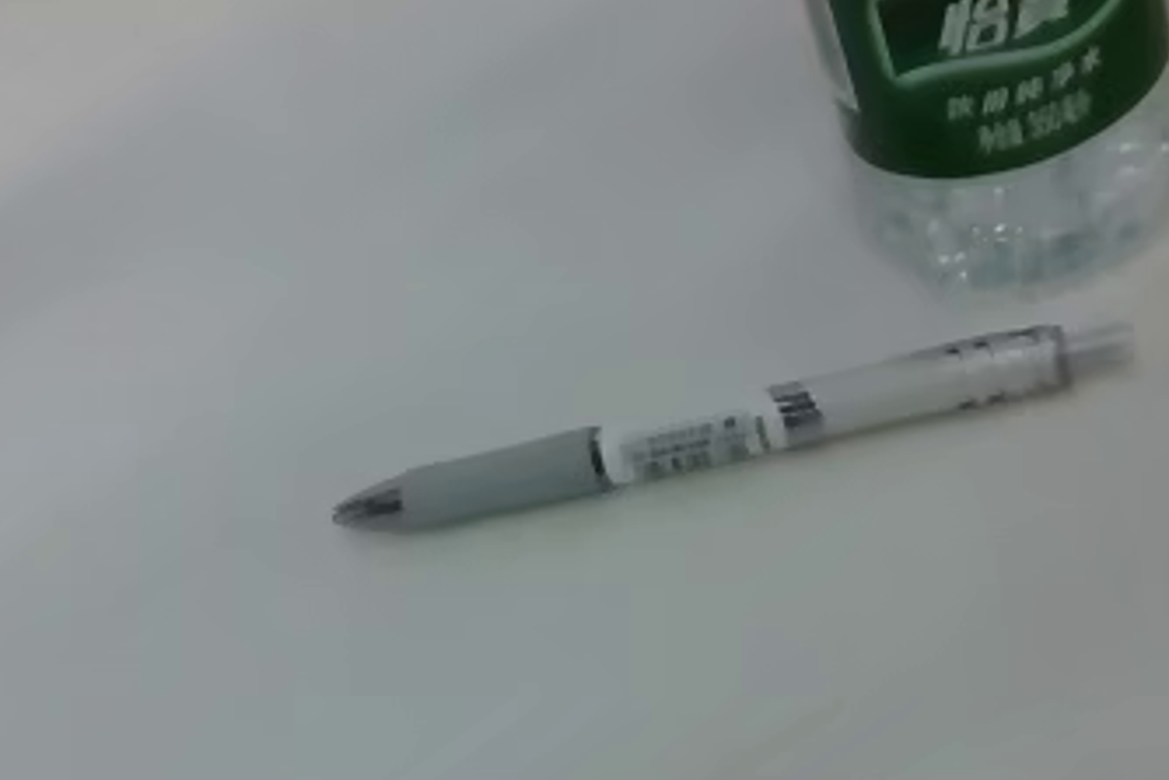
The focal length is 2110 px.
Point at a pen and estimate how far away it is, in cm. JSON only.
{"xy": [974, 376], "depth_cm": 37.0}
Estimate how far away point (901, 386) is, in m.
0.375
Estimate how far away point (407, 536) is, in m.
0.408
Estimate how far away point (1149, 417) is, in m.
0.358
